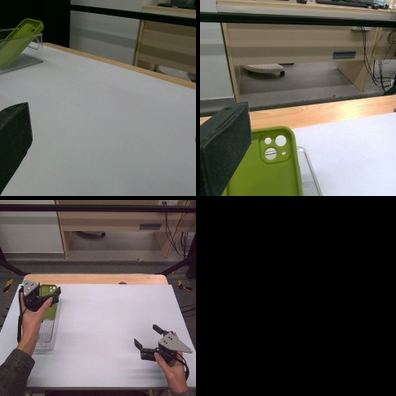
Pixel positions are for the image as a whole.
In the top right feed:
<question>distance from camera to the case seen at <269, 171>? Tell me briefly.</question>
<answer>From the lens, the case seen at <269, 171> is about 192 millimeters away.</answer>
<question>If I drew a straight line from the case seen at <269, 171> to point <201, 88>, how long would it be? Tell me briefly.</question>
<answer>Measured point to point, the case seen at <269, 171> and point <201, 88> are 1324 millimeters apart.</answer>
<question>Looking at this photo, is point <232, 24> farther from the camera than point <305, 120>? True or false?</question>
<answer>True.</answer>
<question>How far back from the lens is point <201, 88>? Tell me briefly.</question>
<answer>Point <201, 88> lies at roughly 1332 millimeters from the camera.</answer>
